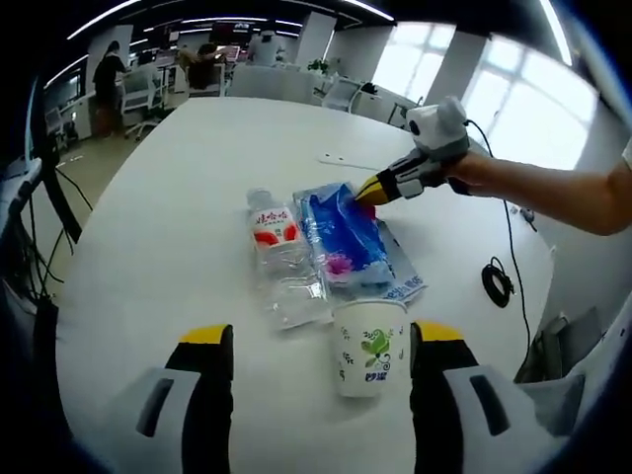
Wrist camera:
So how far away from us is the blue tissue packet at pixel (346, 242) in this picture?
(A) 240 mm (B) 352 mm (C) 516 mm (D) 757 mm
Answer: (A) 240 mm
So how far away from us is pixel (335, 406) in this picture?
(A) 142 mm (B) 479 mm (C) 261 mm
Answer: (A) 142 mm
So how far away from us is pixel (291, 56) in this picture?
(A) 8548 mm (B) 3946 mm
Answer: (B) 3946 mm
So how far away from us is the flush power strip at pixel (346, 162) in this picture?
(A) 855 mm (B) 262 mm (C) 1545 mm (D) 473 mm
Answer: (D) 473 mm
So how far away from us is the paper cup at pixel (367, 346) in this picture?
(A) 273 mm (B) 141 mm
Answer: (B) 141 mm
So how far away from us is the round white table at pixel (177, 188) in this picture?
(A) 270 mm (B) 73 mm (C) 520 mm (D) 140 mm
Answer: (A) 270 mm
